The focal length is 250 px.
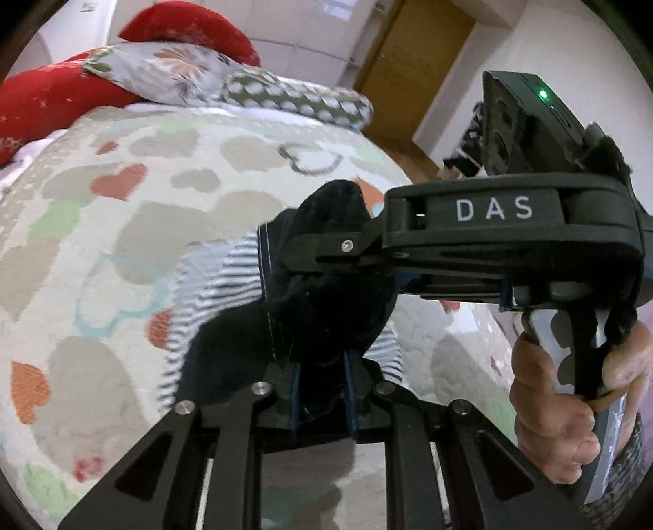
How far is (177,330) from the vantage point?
0.159 metres

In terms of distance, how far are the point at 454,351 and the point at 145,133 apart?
57.9 cm

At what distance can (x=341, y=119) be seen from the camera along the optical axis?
58.1 centimetres

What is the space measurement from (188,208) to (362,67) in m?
2.675

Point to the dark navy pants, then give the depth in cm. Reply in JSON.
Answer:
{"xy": [327, 310], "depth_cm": 10.5}

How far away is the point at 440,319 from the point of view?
0.267 metres

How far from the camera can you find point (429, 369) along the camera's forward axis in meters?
0.218

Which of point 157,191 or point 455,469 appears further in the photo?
point 157,191

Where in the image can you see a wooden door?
[412,53]

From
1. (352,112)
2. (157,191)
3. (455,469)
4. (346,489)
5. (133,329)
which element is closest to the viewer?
(455,469)

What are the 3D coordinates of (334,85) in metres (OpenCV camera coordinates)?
(0.080, -1.538, 1.620)

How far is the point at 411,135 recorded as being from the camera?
8.638 feet

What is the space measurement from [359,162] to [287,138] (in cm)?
14.9

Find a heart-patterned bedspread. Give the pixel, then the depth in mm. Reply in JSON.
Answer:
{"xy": [123, 212], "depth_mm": 211}

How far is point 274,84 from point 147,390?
683 millimetres

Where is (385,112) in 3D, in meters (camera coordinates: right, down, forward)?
(0.691, -1.824, 2.349)

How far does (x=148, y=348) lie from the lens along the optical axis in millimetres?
147

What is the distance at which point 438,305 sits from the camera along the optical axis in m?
0.281

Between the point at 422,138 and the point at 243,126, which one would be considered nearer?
the point at 243,126

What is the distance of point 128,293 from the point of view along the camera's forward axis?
16.5cm
